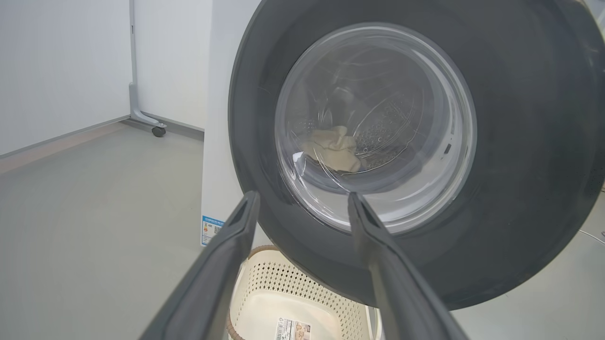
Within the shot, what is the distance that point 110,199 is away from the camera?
0.775 meters

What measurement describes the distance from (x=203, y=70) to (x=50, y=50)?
1.638 feet

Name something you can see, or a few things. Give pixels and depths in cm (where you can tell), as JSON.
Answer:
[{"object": "door", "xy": [302, 198]}, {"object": "wheeled stand leg", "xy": [158, 130], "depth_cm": 120.4}]

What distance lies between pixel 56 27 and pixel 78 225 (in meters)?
0.660

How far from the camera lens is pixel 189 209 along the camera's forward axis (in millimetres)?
812

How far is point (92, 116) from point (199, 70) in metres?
0.484

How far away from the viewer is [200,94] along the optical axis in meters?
1.063

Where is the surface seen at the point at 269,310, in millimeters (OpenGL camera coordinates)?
(-77, -363, -569)

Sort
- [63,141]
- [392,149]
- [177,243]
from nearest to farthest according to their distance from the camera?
[392,149] → [177,243] → [63,141]

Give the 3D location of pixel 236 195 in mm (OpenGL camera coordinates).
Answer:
(-153, -75, -550)

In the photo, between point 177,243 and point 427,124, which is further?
point 177,243

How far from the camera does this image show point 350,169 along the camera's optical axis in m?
0.537

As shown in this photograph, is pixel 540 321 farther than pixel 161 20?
No

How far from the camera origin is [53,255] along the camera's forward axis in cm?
56.2

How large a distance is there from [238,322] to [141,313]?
21.7cm

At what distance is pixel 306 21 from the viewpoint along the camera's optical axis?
36.2 centimetres

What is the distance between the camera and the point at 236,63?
398mm

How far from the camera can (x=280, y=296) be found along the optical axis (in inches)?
23.76
